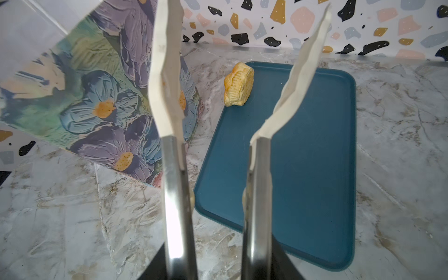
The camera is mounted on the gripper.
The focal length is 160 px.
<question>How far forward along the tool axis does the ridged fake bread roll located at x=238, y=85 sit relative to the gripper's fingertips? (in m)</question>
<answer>0.268 m</answer>
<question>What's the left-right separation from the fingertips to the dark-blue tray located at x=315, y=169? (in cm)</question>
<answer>Right by 18.0 cm</answer>
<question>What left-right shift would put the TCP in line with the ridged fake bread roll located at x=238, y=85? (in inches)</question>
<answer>Right by 1.6 in</answer>
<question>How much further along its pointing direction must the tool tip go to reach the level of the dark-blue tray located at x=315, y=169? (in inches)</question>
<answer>6.8 in</answer>
